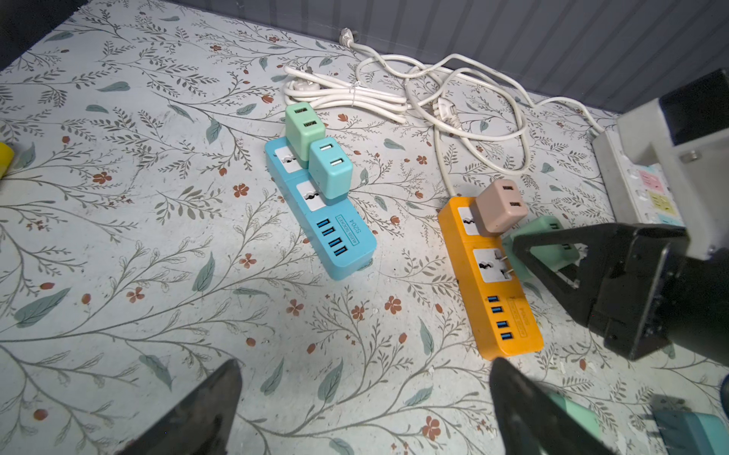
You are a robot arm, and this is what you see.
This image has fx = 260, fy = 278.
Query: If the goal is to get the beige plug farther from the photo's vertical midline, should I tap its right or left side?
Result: left
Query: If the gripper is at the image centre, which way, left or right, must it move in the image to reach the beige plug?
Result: right
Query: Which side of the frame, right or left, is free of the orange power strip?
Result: left
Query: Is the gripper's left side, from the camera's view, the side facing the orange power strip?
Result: no
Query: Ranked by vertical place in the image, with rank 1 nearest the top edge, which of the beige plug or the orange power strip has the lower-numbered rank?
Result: the beige plug
